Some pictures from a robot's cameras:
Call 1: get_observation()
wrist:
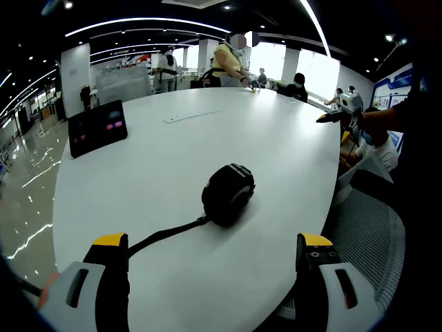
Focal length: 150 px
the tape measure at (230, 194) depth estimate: 7.5 inches.
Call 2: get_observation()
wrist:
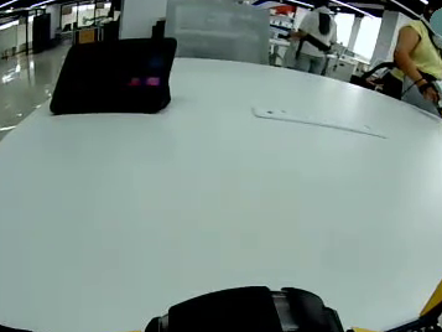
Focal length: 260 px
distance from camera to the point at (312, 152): 14.8 inches.
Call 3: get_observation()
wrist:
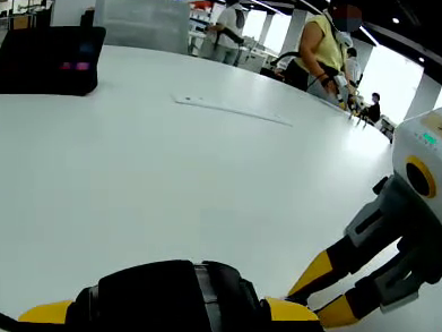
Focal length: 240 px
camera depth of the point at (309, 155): 18.9 inches.
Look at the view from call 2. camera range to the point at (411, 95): 45.2 inches.
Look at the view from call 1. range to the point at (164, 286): 5.7 inches.
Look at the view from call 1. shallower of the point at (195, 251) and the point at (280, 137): The point at (195, 251).
